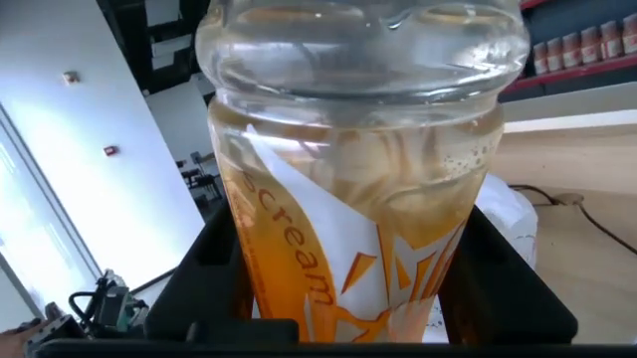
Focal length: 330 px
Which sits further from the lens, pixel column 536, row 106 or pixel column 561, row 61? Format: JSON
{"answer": "pixel column 561, row 61"}

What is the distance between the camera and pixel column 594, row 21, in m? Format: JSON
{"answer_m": 1.68}

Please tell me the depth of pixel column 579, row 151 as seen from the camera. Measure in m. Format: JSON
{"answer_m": 0.56}

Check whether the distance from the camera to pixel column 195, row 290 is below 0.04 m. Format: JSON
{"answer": false}

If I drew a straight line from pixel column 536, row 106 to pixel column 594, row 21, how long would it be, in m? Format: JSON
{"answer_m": 1.66}

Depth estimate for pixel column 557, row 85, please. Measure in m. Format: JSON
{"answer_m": 1.84}

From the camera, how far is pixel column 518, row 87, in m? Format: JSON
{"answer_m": 1.90}

